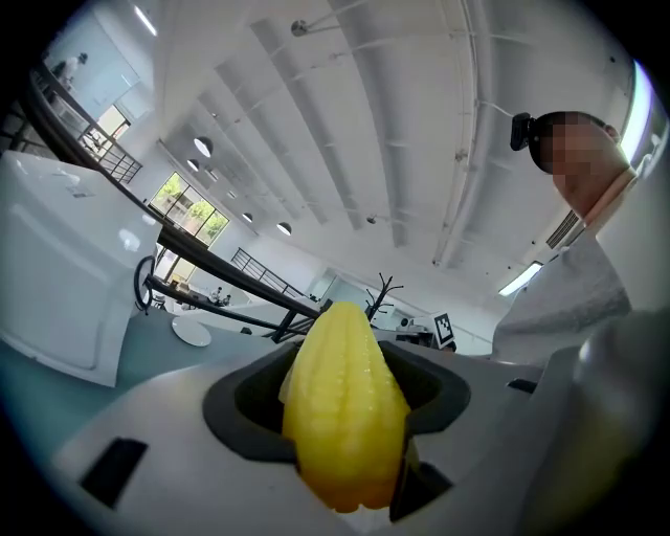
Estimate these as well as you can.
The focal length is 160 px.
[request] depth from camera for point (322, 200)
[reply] 462 cm
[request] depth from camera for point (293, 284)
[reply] 527 cm
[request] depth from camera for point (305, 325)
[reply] 391 cm
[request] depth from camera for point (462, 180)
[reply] 164 cm
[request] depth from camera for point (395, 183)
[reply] 274 cm
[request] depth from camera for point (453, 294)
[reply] 334 cm
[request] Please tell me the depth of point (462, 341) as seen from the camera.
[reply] 280 cm
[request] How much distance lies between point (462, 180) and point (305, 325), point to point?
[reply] 430 cm
